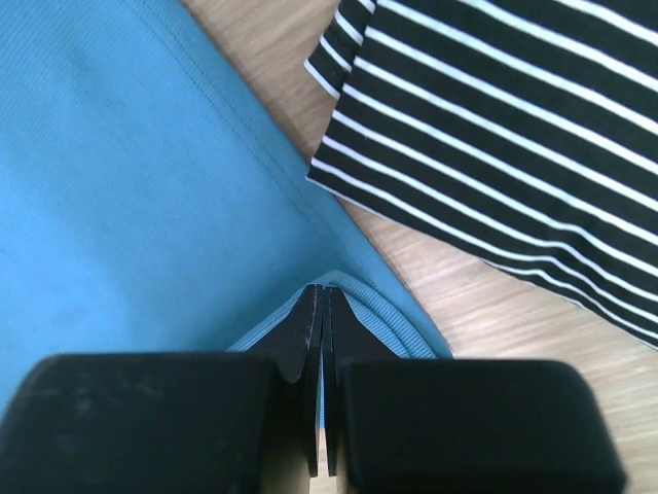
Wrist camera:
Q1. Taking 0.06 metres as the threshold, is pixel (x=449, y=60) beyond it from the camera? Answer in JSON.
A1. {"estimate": true}

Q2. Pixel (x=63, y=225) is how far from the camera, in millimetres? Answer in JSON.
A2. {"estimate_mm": 187}

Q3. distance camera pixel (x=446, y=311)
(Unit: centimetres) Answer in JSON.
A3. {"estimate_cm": 19.4}

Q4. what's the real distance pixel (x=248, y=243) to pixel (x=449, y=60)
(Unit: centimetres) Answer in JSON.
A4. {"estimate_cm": 10.9}

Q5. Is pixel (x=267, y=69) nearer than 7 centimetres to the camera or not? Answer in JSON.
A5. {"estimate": false}

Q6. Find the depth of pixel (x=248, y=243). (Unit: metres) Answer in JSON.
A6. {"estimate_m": 0.180}

